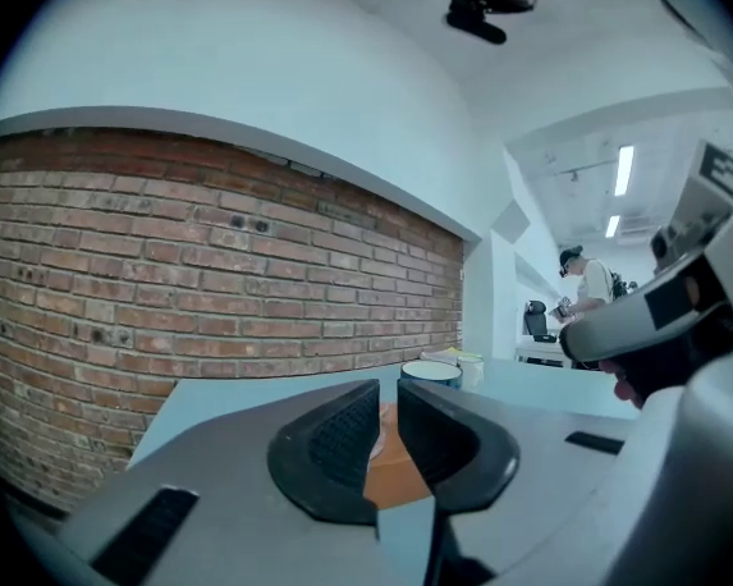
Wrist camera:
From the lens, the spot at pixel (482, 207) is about 958 mm away.
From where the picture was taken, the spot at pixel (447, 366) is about 231 mm away.
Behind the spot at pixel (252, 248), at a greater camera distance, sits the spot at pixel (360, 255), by 189 mm.
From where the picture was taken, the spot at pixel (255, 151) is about 490 mm away.
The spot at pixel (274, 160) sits 528 mm from the camera.
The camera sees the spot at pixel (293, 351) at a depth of 560 mm.
